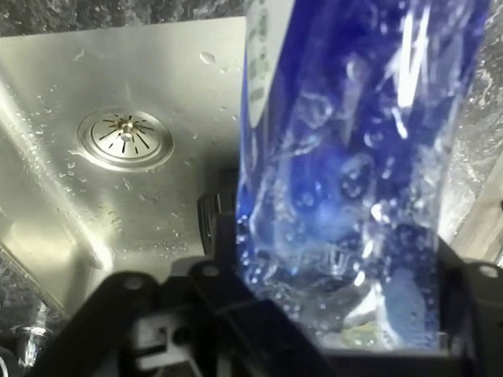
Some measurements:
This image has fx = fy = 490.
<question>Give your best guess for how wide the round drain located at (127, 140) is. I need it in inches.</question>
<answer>The round drain located at (127, 140): about 4.4 in.</answer>
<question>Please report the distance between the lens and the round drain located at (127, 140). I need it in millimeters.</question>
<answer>Its depth is about 599 mm.</answer>
